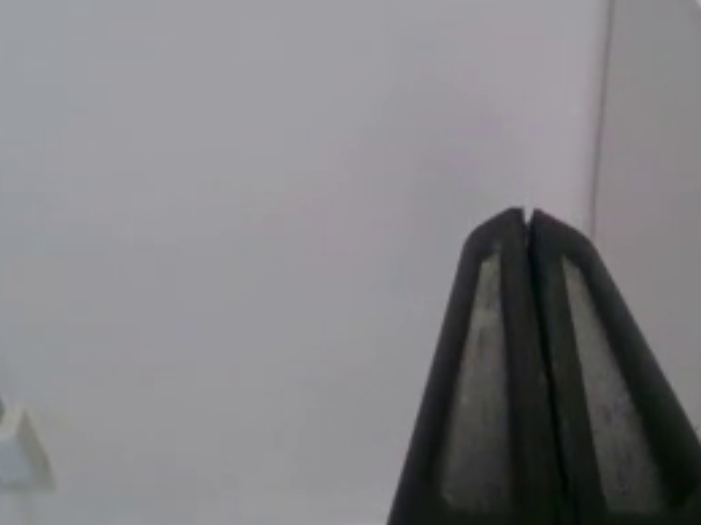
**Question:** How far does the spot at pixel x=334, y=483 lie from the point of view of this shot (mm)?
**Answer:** 1045 millimeters

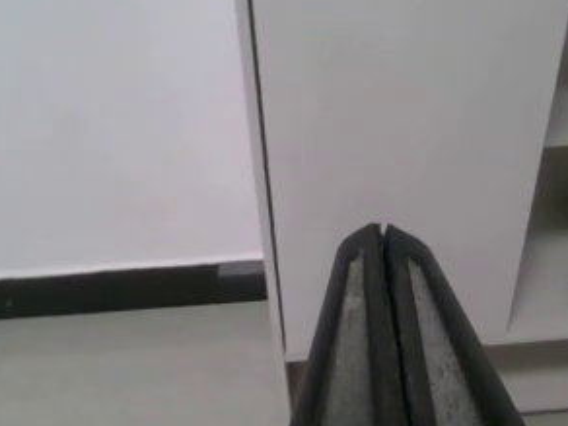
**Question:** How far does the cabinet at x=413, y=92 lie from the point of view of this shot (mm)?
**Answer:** 578 millimeters

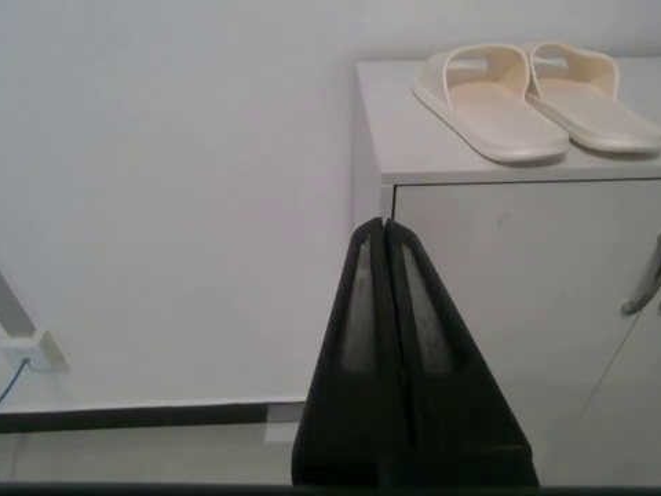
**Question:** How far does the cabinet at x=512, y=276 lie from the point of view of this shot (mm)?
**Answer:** 420 millimeters

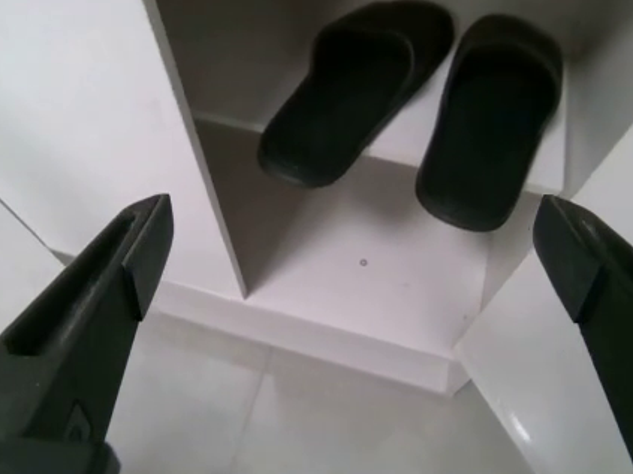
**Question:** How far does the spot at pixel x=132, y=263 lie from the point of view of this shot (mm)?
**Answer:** 100 millimeters

